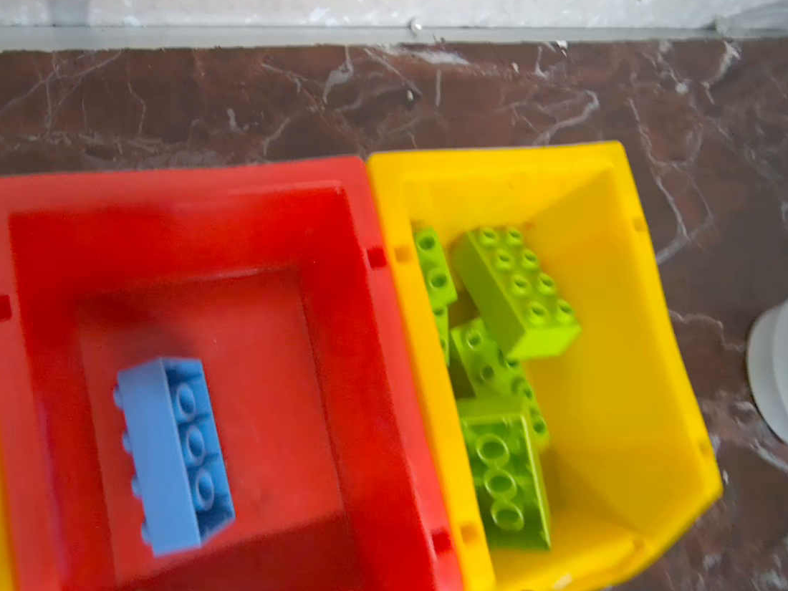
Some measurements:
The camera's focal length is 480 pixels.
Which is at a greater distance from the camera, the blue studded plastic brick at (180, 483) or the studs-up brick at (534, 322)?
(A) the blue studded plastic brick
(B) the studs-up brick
B
